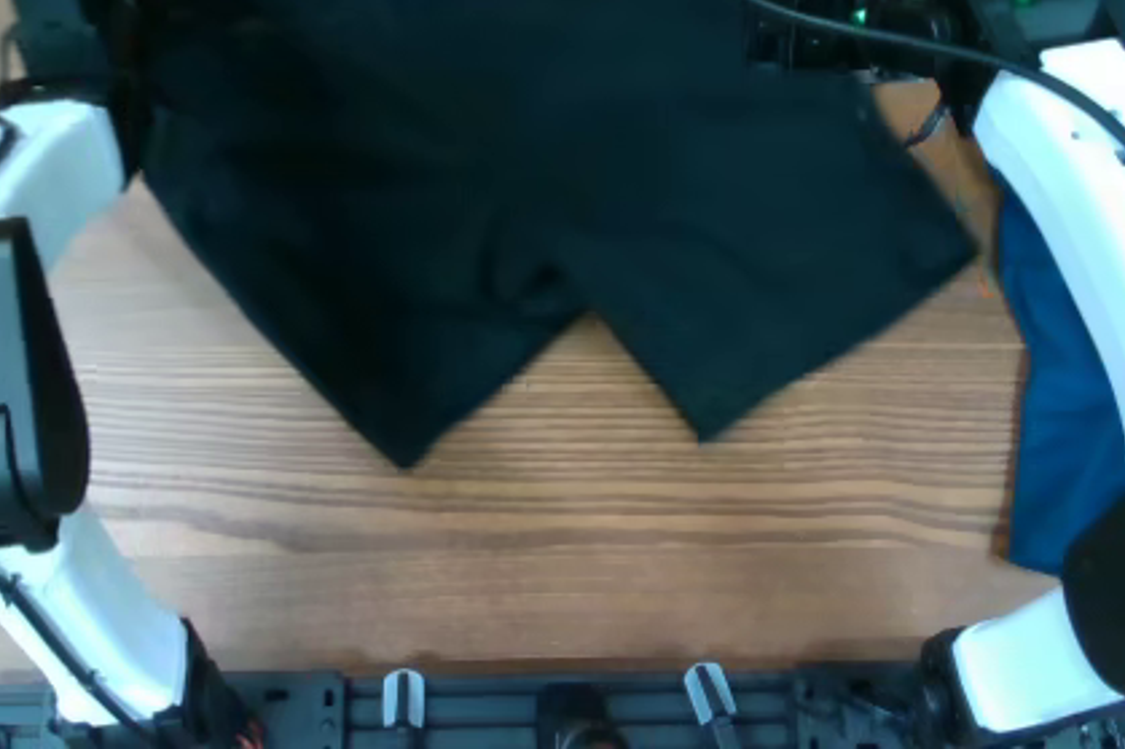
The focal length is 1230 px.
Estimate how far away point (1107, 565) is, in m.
0.468
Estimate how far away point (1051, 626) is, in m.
0.573
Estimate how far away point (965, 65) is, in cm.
54.4
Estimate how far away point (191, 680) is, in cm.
69.3
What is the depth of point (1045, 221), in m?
0.518
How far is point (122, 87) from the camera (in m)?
0.711
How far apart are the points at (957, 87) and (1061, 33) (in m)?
0.052
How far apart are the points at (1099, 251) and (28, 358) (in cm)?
42.3
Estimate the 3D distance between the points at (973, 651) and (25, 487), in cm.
49.2
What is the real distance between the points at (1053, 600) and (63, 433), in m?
0.447
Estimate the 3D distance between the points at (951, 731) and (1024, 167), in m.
0.365
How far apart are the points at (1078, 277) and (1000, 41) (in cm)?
10.4
